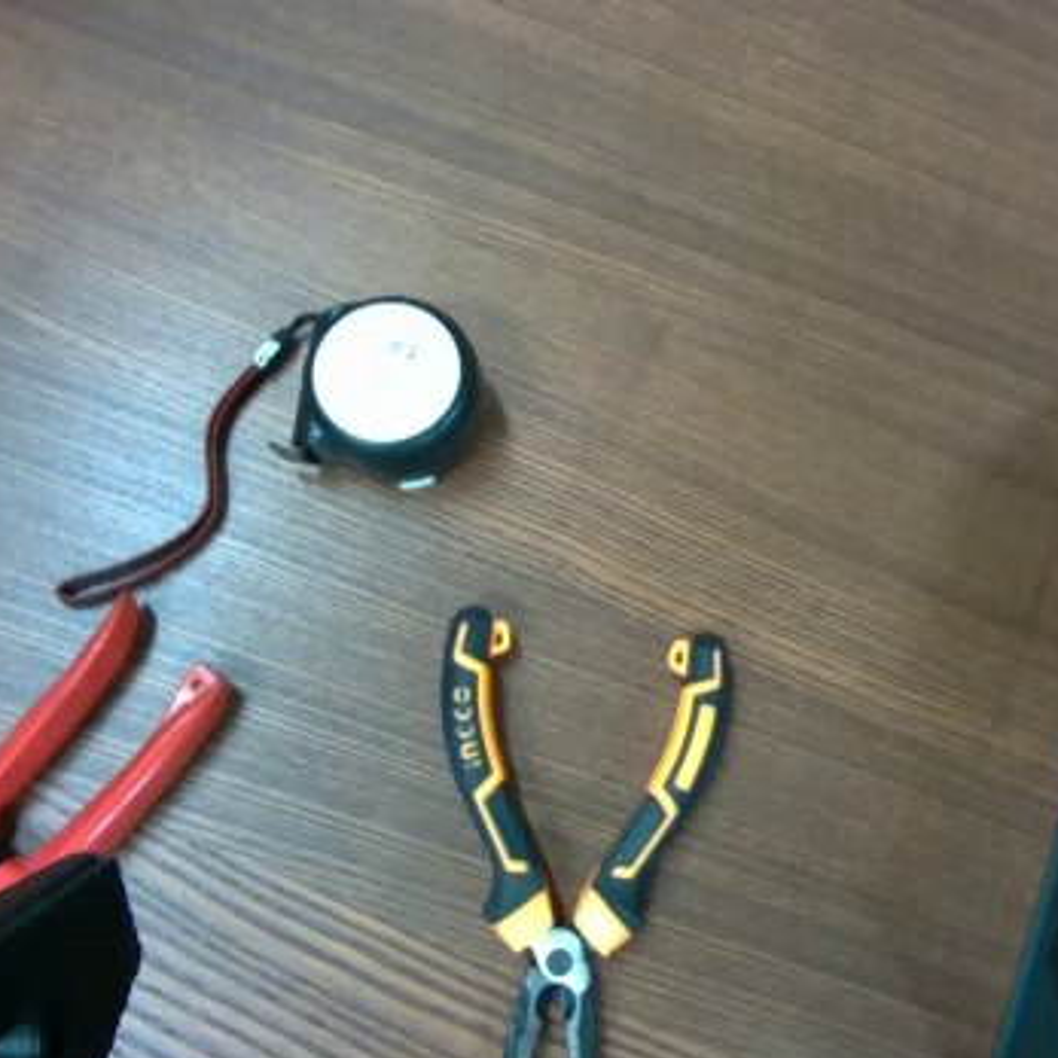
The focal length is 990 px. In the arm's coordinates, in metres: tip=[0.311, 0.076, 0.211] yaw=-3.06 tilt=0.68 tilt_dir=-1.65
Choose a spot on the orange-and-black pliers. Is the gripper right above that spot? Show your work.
Orange-and-black pliers: pixel (522, 913)
Spot straight below the gripper: (506, 812)
Error right in the image ≈ 0.006 m
Error up in the image ≈ -0.029 m
Image right, in the arm's axes = (cos(yaw), sin(yaw)) = (cos(-3.06), sin(-3.06)) = (-0.997, -0.082)
Image up, in the arm's axes = (-sin(yaw), cos(yaw)) = (0.082, -0.997)
Move = error right · image right + error up · image up = 0.006 · (-0.997, -0.082) + (-0.029) · (0.082, -0.997) = (-0.008, 0.028) m
Target = tip + move = (0.311, 0.076) + (-0.008, 0.028) = (0.303, 0.104) m
Length of the move = √((-0.008)² + 0.028²) = 0.029 m
Lined up (within 0.02 m)? 0.029 ≥ 0.02, so no
